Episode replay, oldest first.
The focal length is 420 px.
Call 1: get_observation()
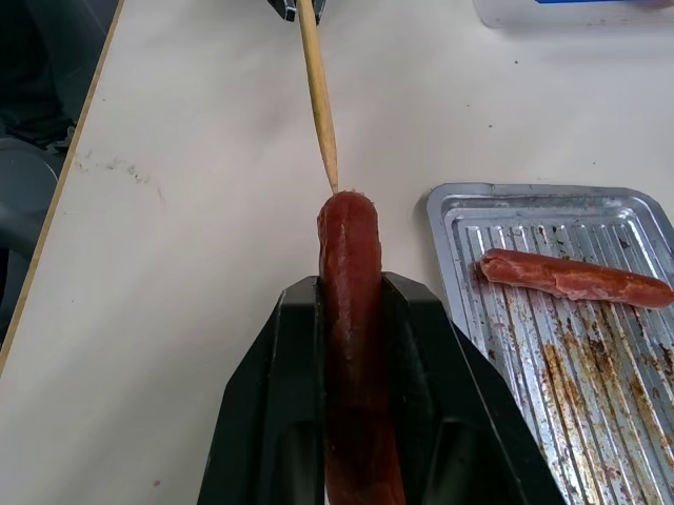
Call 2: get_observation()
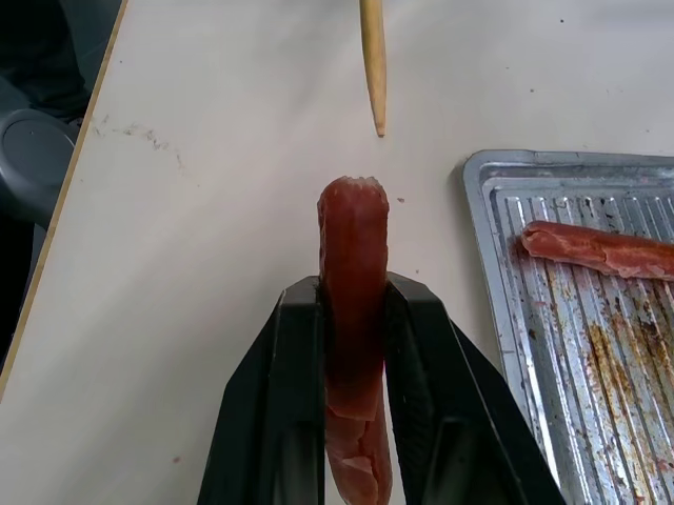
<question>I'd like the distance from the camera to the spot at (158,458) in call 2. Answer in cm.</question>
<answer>14.9 cm</answer>
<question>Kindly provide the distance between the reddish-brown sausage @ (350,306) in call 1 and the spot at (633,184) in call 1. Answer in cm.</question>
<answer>24.9 cm</answer>
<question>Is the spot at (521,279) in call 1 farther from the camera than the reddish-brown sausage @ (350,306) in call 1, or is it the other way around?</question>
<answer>the spot at (521,279) in call 1</answer>
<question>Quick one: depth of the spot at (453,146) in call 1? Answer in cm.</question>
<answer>25.1 cm</answer>
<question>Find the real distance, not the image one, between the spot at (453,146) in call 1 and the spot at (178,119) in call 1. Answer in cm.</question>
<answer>16.0 cm</answer>
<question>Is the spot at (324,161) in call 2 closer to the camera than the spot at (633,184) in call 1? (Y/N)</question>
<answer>Y</answer>
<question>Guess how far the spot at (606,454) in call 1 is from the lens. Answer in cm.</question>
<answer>18.1 cm</answer>
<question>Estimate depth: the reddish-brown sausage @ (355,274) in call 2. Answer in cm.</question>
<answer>8.3 cm</answer>
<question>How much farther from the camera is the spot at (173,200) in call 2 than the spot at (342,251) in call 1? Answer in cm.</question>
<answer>10.0 cm</answer>
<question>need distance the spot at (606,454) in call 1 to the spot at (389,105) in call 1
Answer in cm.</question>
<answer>21.3 cm</answer>
